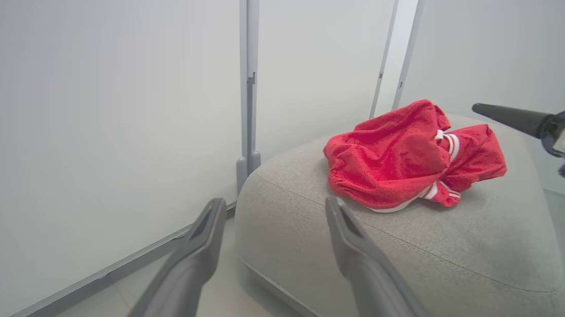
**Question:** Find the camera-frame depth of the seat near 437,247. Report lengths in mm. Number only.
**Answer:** 339

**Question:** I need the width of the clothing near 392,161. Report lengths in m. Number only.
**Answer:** 0.152

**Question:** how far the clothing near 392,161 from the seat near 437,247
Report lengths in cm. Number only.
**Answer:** 14.2

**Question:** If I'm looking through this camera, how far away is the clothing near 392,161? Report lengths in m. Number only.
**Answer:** 0.396

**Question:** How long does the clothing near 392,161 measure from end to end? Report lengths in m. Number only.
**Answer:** 0.276

